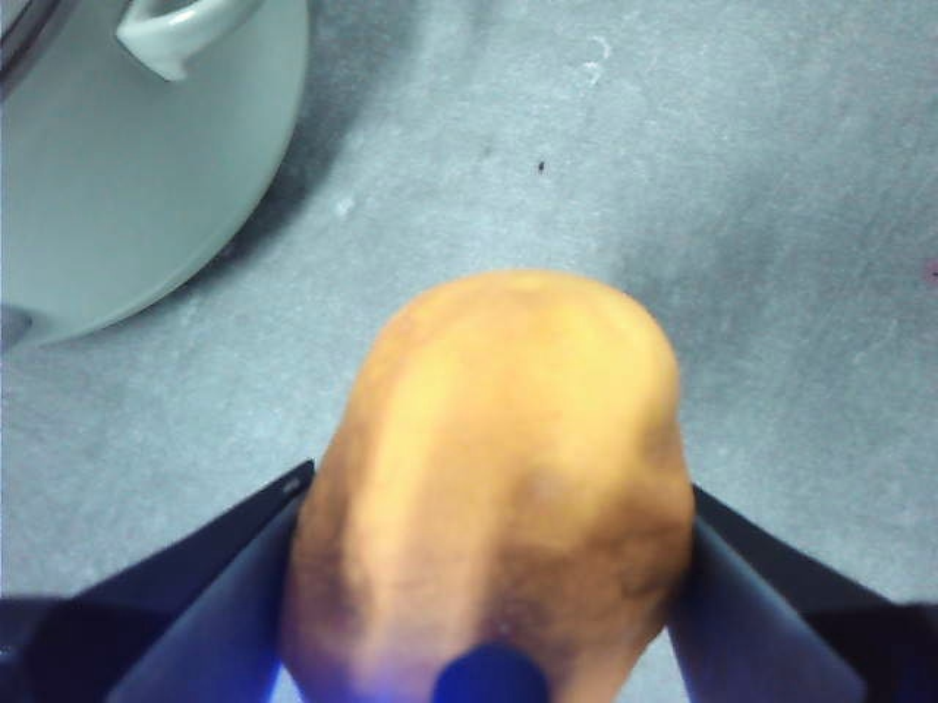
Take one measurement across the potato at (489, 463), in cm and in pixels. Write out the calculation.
True span ≈ 5.5 cm
Edge pixels: (487, 638), (493, 272)
Span in the image = sqrt((493 - 487)^2 + (638 - 272)^2) = 366 px
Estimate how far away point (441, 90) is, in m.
0.292
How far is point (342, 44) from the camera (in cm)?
30.1
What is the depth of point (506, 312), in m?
0.096
